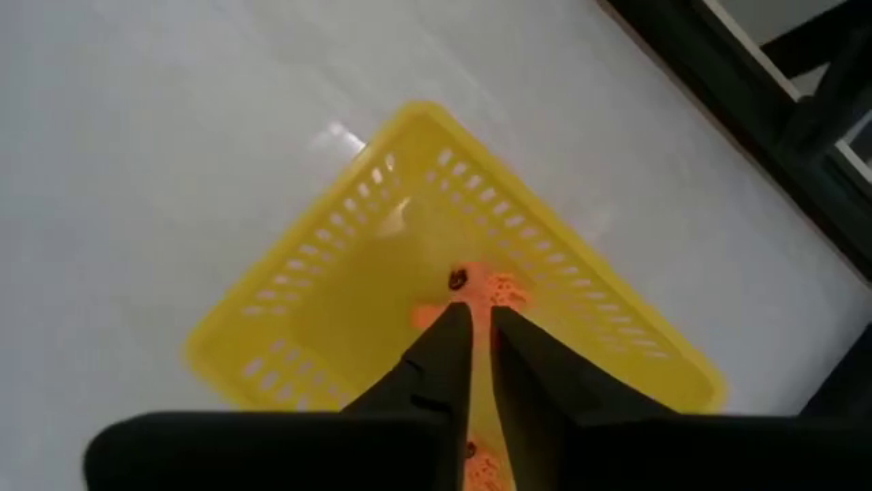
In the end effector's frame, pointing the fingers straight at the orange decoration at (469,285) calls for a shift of 4 millimeters to the right and 32 millimeters down.
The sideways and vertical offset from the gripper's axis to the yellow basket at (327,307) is 60 millimeters to the left and 39 millimeters down.
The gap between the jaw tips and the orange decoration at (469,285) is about 94 millimeters.
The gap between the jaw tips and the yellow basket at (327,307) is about 107 millimeters.
